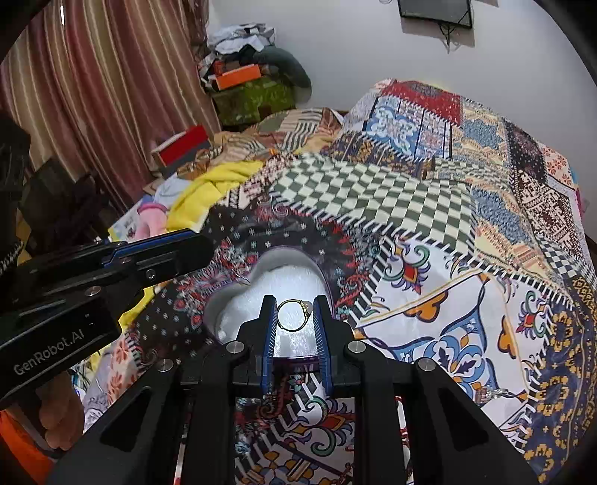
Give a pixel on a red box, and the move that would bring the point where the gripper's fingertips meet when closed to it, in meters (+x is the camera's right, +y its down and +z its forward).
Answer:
[183,147], offset (-0.524, -0.518, 0.833)

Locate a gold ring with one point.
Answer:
[293,315]

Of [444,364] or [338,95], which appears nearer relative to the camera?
[444,364]

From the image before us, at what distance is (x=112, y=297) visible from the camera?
6.0 cm

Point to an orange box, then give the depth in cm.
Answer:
(238, 76), 110.6 cm

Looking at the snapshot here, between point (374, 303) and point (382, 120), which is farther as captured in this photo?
point (382, 120)

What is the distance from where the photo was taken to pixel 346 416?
0.415ft

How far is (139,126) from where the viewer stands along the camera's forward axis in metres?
1.19

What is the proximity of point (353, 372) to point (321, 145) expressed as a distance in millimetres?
554

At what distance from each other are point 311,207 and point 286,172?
0.07m

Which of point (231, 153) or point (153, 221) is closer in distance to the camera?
point (153, 221)

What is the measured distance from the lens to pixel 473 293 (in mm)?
145

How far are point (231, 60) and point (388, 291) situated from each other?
1.59m

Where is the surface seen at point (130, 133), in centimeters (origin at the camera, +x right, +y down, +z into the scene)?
(-109.3, -77.6, 114.5)

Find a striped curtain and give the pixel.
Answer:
(93, 86)

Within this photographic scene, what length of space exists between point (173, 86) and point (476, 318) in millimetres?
1908

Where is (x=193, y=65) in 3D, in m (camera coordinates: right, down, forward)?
(-0.729, -1.355, 1.201)

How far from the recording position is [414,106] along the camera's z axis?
454mm

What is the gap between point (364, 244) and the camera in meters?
0.22

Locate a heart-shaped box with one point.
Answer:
[238, 298]

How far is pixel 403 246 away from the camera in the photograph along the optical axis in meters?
0.19

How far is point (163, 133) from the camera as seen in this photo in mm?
1352
